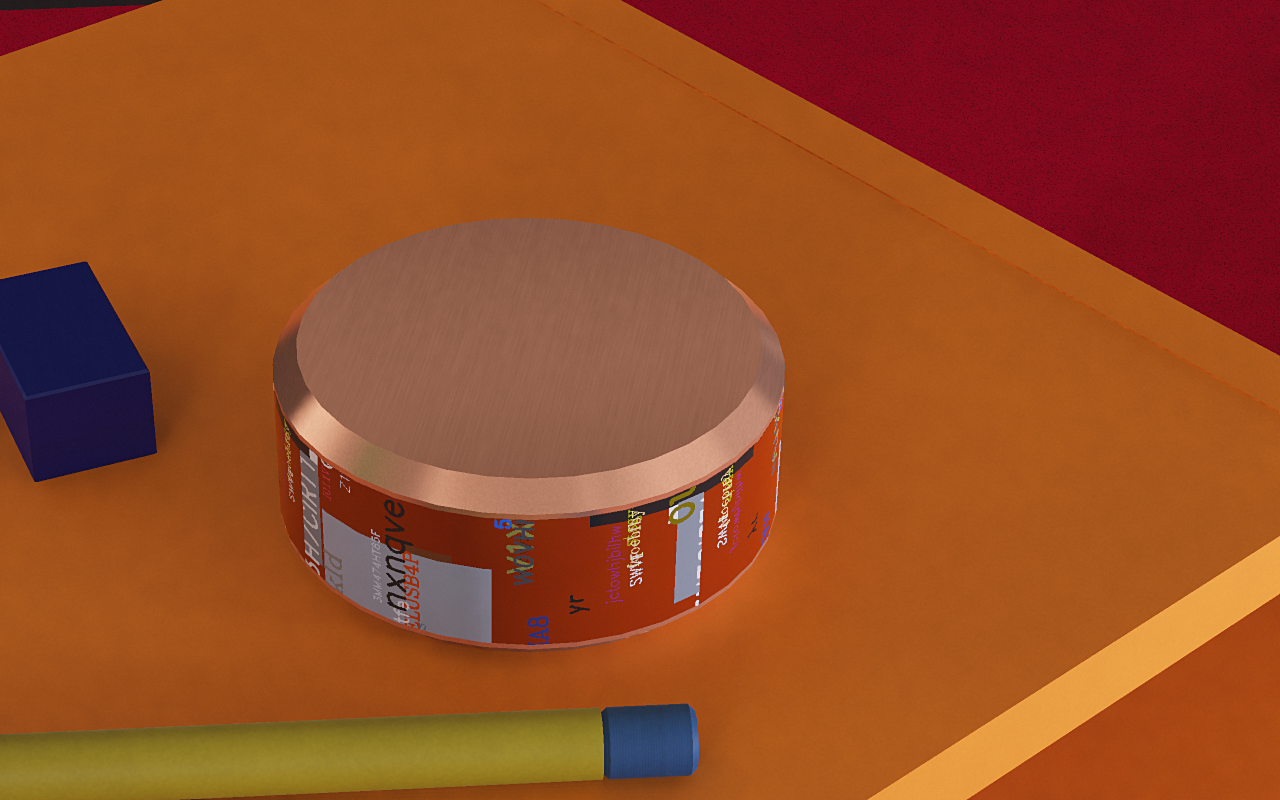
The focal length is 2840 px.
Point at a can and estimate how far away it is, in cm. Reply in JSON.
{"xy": [528, 433], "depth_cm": 44.8}
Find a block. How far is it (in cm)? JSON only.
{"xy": [70, 375], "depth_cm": 48.7}
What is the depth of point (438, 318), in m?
0.474
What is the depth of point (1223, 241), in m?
2.635
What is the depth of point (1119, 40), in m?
2.955
